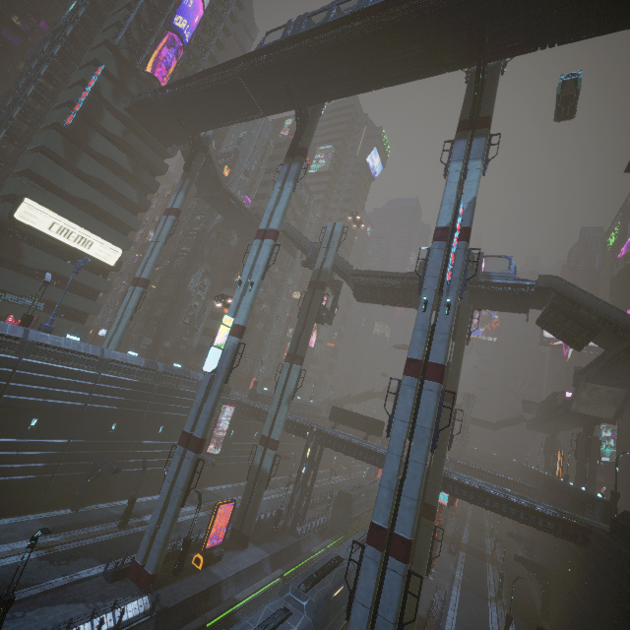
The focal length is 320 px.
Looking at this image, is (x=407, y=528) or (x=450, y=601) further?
(x=450, y=601)

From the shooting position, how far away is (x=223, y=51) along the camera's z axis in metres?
53.9

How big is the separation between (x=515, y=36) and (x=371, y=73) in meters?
9.97

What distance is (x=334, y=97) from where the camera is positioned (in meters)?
29.1

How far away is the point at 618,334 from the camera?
968 inches

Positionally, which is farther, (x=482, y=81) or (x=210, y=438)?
(x=210, y=438)

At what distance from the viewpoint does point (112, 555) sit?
2384 centimetres

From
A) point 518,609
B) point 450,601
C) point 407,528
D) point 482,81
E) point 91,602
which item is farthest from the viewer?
point 518,609

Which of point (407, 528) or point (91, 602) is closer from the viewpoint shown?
point (407, 528)

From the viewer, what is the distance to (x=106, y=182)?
124 ft

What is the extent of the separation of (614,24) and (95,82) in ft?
153

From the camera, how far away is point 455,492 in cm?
3027

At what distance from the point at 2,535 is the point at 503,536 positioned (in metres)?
77.4

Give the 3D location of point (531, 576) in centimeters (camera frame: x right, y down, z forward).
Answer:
(3012, 3643, 4391)

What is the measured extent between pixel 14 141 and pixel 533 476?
308 feet

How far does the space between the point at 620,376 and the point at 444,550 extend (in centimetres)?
3322

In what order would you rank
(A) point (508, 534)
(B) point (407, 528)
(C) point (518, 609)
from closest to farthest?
(B) point (407, 528), (C) point (518, 609), (A) point (508, 534)

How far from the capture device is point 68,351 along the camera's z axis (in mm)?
26984

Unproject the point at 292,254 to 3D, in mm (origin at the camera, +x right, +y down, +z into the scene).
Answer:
(-3434, -9387, 48844)

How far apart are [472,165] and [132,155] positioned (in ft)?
135

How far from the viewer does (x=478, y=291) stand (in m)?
30.4

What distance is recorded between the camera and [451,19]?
20.8 meters

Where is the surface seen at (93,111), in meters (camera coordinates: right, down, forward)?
(-25.06, -22.95, 35.56)
